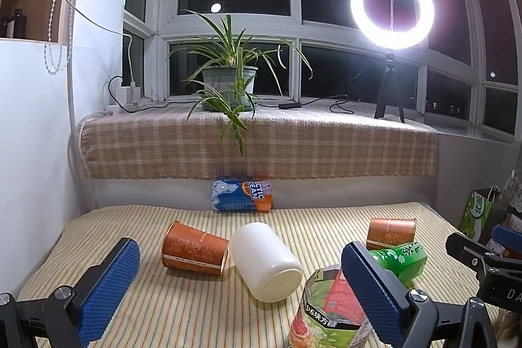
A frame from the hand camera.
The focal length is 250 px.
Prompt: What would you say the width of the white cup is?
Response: Around 6.9 centimeters, I'd say.

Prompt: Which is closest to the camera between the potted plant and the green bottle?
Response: I'd say the green bottle.

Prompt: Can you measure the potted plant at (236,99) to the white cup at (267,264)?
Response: Best guess: 33.9 centimeters.

